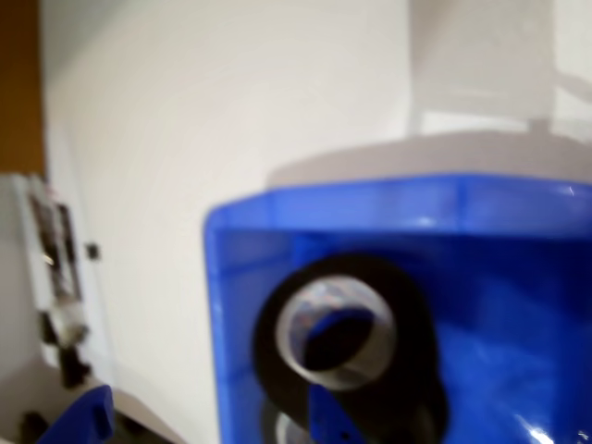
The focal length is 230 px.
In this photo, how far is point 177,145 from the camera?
9.04 inches

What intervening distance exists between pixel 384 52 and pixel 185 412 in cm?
42.1

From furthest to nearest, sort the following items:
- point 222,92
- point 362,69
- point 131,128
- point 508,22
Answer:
point 131,128, point 222,92, point 362,69, point 508,22

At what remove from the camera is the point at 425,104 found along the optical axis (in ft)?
0.38

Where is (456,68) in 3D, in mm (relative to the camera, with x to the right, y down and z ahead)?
(79, -73, 107)

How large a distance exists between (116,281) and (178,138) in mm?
263

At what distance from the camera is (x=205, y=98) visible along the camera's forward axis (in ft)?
0.64

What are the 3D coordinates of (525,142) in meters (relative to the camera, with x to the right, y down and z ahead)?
(0.105, -0.035, 0.099)

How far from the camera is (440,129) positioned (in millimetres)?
115

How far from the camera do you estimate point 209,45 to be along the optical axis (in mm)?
183

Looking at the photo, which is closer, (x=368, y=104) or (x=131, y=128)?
(x=368, y=104)

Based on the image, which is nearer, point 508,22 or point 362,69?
point 508,22

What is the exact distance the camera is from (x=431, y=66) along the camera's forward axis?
0.11 metres

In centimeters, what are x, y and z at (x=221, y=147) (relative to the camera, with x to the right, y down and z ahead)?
(-5.9, -6.5, 19.8)

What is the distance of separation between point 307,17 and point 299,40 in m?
0.01

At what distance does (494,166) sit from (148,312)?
0.39 metres

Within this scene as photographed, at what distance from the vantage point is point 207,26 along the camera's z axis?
18.1 cm

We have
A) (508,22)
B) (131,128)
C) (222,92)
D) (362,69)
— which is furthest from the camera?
(131,128)

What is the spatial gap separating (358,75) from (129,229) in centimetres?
32.7

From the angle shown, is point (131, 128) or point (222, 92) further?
point (131, 128)

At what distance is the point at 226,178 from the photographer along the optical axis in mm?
202

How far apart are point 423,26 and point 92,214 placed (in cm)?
45.5

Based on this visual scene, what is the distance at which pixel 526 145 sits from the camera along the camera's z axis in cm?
9.9
